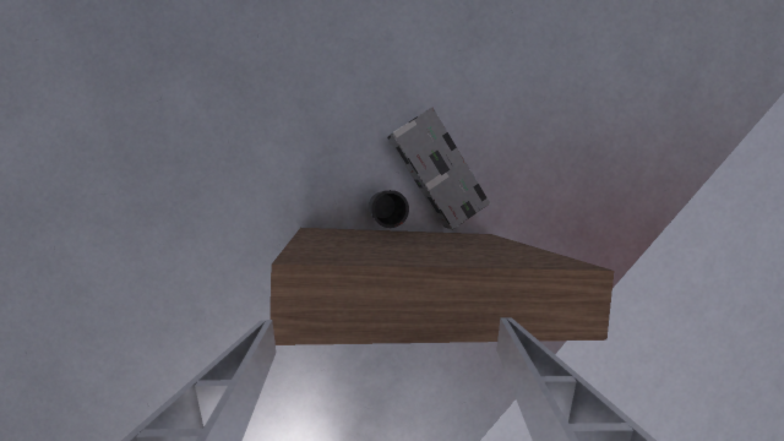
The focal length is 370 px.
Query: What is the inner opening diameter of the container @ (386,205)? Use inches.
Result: 1.1
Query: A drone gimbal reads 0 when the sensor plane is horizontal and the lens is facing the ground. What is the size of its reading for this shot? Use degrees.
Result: 10
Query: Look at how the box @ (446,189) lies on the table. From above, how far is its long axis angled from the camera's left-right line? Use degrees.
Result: 57
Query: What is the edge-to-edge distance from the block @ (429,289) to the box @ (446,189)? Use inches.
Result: 0.2
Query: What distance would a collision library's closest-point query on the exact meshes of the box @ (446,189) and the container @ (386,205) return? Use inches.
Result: 1.0
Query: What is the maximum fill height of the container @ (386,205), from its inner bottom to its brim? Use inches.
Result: 1.9
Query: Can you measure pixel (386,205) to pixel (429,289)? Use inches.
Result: 6.9
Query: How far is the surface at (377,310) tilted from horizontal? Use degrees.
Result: 0
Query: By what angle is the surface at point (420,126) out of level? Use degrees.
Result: 0
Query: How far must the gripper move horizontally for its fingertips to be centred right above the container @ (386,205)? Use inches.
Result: 1.6
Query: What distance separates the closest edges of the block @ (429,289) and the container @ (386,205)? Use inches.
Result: 0.3
